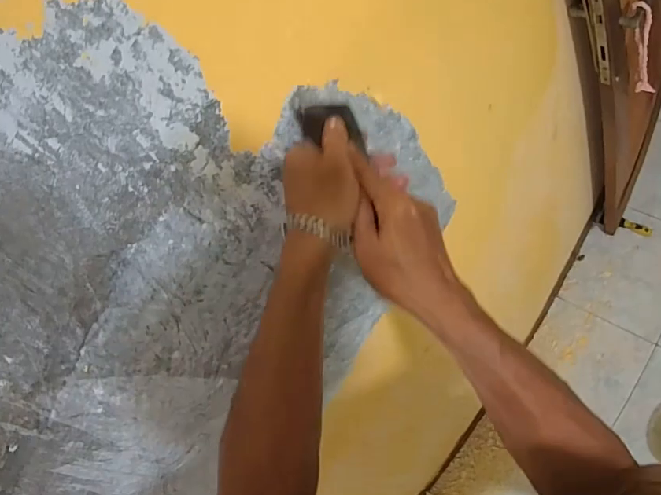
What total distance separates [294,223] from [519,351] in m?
0.208

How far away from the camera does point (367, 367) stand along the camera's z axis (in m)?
0.792

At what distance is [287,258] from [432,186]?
32.9 cm

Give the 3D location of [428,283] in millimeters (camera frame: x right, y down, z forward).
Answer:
(75, 28, 368)

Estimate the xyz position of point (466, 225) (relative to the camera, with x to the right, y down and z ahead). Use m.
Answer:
(0.246, -0.037, 0.855)

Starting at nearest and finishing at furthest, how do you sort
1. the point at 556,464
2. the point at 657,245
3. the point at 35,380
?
the point at 556,464 < the point at 35,380 < the point at 657,245

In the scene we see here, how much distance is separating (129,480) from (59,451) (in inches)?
4.41

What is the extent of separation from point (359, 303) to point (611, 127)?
0.795 meters

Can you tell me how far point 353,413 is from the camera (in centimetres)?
81.4

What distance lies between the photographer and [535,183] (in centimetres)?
98.6

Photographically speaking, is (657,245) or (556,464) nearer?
(556,464)

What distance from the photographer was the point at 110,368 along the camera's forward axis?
0.413 m

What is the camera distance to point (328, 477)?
33.49 inches

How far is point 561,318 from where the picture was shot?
4.999 feet

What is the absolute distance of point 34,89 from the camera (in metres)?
0.274

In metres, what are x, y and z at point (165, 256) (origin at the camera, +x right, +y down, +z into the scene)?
(-0.145, 0.010, 0.410)

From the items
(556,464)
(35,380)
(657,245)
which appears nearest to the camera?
(556,464)

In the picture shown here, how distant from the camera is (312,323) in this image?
38.4cm

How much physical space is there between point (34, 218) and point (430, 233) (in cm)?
31.0

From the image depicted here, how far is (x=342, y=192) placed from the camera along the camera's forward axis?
0.395m

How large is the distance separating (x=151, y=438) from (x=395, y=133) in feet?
1.486
